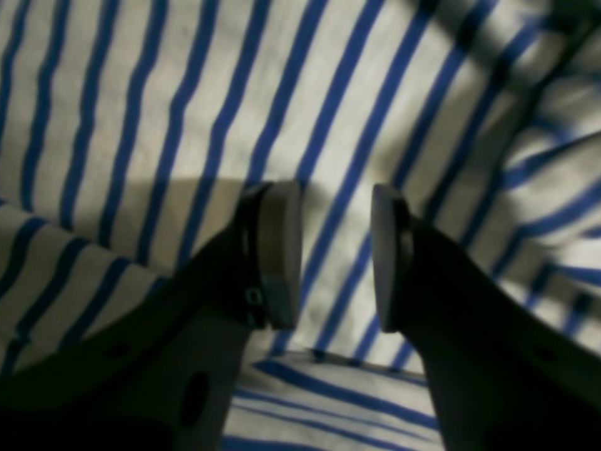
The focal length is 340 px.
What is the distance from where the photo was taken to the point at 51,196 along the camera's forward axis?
0.16 m

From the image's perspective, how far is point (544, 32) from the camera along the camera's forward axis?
119mm

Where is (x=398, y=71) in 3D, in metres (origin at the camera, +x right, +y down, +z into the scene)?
(0.038, -0.059, 0.129)

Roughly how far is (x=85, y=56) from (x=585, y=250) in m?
0.21

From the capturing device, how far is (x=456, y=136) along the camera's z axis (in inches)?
5.13

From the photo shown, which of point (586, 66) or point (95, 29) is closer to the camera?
point (586, 66)

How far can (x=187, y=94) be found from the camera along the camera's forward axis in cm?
14.2

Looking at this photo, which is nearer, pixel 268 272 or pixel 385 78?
pixel 268 272

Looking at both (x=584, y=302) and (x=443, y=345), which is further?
(x=584, y=302)

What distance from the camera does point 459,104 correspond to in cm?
12.8

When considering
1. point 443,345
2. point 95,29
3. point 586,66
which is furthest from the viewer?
point 95,29

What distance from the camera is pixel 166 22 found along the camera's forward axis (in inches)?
5.41

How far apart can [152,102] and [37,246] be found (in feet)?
0.27

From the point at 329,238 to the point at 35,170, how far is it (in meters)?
0.13

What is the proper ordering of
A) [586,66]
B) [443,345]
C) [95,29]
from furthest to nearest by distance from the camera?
[95,29] > [586,66] > [443,345]

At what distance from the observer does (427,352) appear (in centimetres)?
8.3

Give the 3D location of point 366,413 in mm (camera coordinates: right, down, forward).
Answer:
(30, 85, 153)

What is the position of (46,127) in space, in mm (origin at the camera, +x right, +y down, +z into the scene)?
(-104, -41, 152)

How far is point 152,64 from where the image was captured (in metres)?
0.14

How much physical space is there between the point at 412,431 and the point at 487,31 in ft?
0.56

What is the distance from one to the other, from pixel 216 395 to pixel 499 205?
12.3cm

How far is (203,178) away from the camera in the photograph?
0.15 metres

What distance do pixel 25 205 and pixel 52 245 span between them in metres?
0.02
